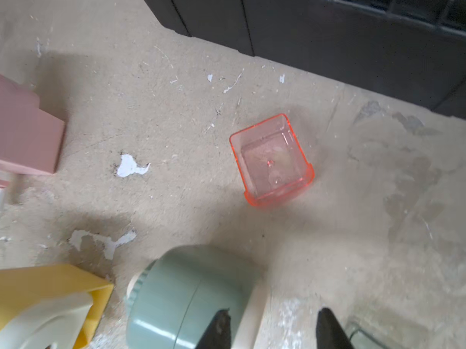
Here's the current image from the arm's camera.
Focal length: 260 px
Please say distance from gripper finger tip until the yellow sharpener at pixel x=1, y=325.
The fingertips are 6.0 in from the yellow sharpener at pixel x=1, y=325.
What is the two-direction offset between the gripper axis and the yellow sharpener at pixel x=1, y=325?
In the gripper frame, pointing the fingers straight at the yellow sharpener at pixel x=1, y=325 calls for a shift of 5.7 in to the left and 1.6 in down.
